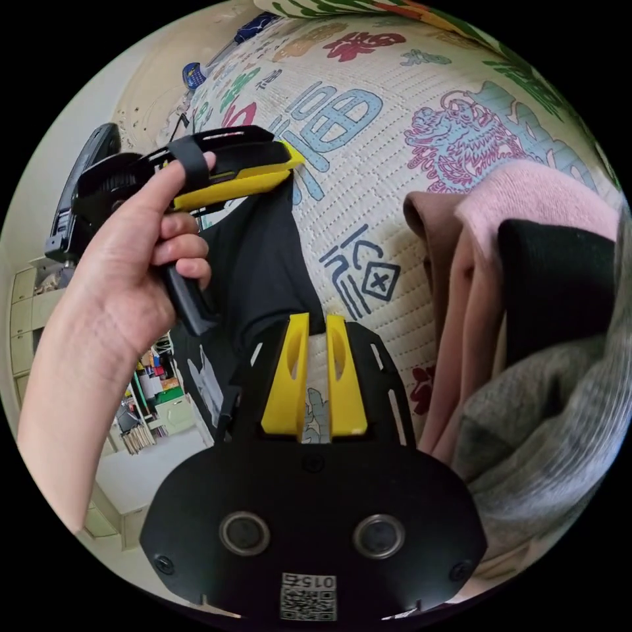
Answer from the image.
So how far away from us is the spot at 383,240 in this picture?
Roughly 14.7 cm.

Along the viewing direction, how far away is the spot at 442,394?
I'd estimate 10.7 cm.

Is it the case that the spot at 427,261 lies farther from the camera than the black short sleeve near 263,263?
No.

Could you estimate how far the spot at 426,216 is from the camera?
The spot at 426,216 sits about 8.7 cm away.

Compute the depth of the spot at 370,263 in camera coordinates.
Estimated at 15.9 cm.

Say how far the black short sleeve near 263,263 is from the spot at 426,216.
It's about 19.1 cm.

